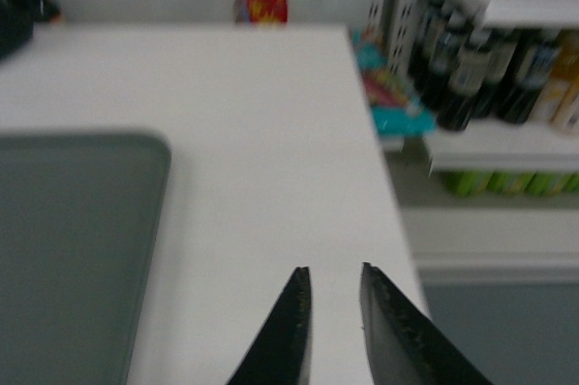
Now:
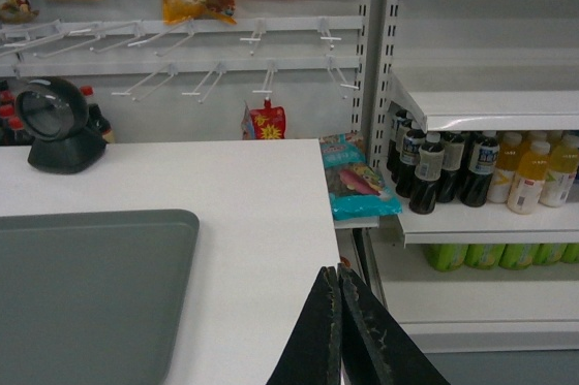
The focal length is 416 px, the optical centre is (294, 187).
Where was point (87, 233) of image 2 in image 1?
out of view
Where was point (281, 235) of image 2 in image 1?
[303, 173]
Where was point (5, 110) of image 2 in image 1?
out of view
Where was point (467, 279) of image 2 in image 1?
[489, 206]
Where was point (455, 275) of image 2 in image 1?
[475, 201]
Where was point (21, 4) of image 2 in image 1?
out of view
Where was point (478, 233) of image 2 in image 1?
[518, 158]
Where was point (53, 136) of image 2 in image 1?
out of view
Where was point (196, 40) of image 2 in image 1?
out of view
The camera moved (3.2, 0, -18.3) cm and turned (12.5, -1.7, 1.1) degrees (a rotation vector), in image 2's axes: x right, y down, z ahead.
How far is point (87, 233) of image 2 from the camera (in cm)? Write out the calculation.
In image 1: out of view, so can't triangulate
Estimated depth ≈ 48.8 cm
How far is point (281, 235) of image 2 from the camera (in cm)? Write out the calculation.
In image 1: (303, 173)
Lens distortion: small
Corrected for the turn = (303, 173) rotated by (-12.5, 1.7, -1.1) degrees = (316, 264)
Disparity in x = 316 − 281 = 35 px
Pixels from centre = 316 − 294 = 22 px
Depth = (focal length × move right − pixels from centre × move ahead) ÷ disparity = (416 × 3.2 − 22 × (-18.3)) ÷ 35 = (1331.2 − (-402.6)) ÷ 35 = 1733.8 ÷ 35 = 49.5 cm
